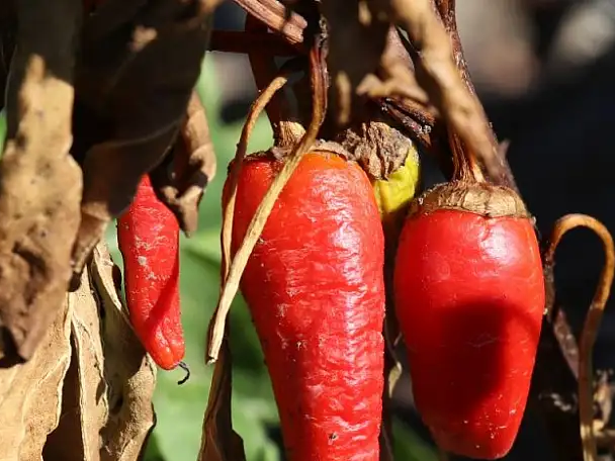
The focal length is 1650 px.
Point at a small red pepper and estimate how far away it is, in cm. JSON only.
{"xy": [469, 314], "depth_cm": 32.4}
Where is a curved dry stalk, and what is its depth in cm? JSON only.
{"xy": [262, 210], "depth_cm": 30.7}
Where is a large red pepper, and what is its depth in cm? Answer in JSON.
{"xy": [322, 334], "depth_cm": 32.1}
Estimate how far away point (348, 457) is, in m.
0.327
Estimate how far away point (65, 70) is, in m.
0.282
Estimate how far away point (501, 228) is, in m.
0.322
